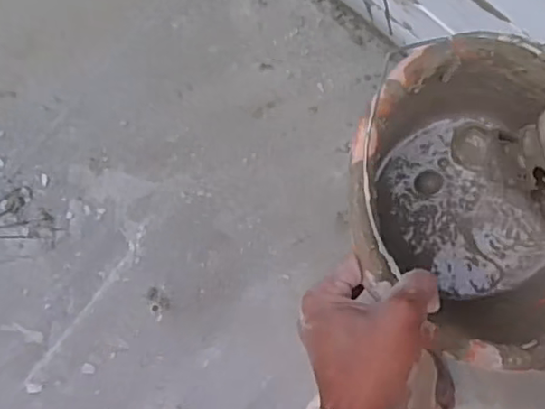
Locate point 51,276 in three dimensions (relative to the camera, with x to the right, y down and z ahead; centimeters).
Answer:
(-51.6, 17.0, 159.5)

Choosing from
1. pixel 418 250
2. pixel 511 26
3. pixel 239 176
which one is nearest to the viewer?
pixel 418 250

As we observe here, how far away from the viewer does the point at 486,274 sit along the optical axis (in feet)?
1.828

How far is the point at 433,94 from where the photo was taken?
57.7 cm

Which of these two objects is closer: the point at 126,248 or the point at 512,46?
the point at 512,46

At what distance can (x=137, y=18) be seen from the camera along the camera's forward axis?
156.2 centimetres

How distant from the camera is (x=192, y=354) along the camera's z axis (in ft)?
4.920

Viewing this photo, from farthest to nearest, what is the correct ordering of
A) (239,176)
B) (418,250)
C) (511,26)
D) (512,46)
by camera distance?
1. (239,176)
2. (511,26)
3. (418,250)
4. (512,46)

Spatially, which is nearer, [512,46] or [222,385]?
[512,46]

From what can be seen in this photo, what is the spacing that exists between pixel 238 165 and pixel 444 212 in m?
0.948

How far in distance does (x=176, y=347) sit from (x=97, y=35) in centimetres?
77.8

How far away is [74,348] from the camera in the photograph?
1.582 m

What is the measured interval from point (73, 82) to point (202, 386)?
0.798m

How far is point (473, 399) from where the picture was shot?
135.4 cm

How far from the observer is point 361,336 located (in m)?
0.386

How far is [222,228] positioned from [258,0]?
0.550m

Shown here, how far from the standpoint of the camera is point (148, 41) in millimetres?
1545

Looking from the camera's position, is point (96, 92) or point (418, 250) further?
point (96, 92)

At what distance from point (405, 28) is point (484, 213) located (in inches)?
26.39

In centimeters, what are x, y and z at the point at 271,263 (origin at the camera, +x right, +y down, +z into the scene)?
(0.6, 13.6, 147.7)

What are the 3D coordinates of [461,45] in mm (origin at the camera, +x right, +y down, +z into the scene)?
(148, -124, 462)

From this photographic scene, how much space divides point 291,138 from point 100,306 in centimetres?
61.1

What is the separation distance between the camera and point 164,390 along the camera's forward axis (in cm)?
152.0
